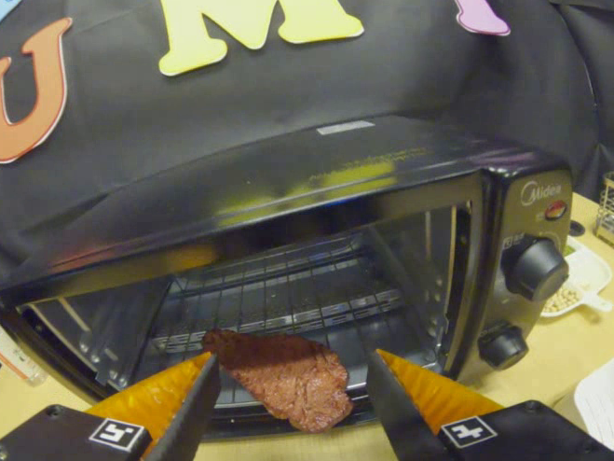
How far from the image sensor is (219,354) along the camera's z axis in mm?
191

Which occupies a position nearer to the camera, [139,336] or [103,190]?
[139,336]

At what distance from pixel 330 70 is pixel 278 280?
15.32 inches

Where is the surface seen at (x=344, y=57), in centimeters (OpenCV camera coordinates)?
(6.6, -33.6, 42.3)

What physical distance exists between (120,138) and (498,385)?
24.26 inches

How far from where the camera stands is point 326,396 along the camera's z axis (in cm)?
14.9

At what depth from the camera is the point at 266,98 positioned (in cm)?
43.3

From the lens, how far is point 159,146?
428 mm

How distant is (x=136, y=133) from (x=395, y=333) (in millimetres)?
488

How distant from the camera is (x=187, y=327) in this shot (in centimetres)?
25.4

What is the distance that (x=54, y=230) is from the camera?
419 mm

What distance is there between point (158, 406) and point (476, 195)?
0.512 feet

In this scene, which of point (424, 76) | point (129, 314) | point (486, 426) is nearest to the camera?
point (486, 426)

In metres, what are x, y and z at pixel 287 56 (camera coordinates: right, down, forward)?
(-0.028, -0.329, 0.413)

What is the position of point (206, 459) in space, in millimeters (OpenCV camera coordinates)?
(-79, 210, 159)

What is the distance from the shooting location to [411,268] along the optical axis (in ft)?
0.73

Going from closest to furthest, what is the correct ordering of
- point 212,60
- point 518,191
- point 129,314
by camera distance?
point 518,191 → point 129,314 → point 212,60

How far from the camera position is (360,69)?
43.3 centimetres

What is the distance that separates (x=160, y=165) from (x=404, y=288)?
416 mm

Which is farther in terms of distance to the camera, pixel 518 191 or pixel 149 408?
pixel 518 191

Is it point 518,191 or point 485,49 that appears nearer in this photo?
point 518,191

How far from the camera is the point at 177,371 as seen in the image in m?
0.11

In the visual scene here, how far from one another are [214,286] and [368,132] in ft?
0.80
